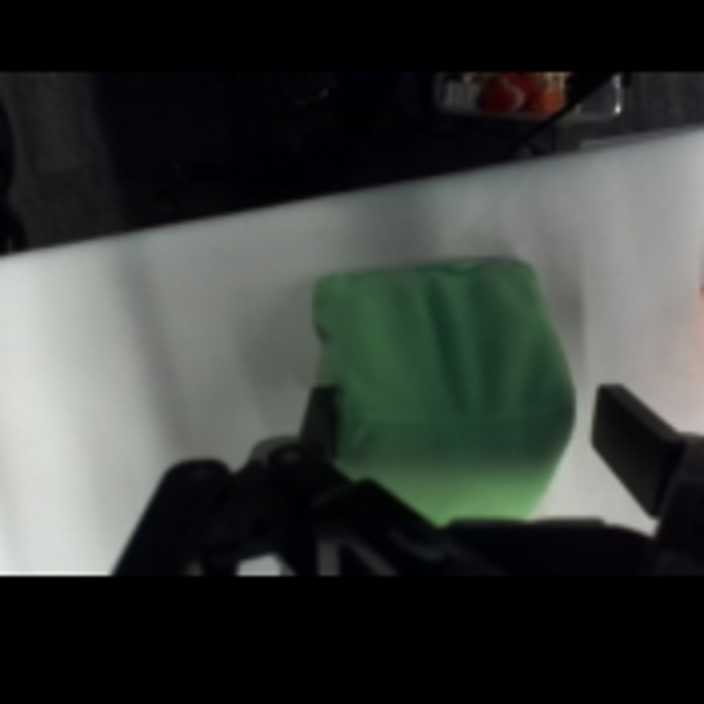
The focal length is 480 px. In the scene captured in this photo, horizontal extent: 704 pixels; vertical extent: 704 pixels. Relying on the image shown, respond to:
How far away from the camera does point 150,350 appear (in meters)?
0.170

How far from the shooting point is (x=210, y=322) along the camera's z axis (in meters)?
0.171

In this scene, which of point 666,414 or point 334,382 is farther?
point 666,414

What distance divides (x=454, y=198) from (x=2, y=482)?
0.602ft

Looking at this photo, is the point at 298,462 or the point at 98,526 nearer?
the point at 298,462

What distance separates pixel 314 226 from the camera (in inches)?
6.68

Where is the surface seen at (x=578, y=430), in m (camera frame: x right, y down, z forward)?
(0.092, 0.032, 0.192)

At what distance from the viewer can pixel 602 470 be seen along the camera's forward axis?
195 millimetres

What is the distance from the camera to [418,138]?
3.180ft

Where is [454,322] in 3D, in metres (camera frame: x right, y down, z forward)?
(0.031, -0.009, 0.143)

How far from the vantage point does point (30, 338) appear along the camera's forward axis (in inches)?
6.52

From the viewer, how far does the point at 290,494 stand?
0.328 ft

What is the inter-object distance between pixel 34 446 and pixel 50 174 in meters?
0.945

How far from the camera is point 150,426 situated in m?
0.174

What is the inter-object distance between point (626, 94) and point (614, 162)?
110.6cm

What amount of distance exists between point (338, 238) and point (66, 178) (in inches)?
37.75

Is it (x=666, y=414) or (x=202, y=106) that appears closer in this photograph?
(x=666, y=414)

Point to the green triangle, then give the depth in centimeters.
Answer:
[450, 386], 13.8 centimeters
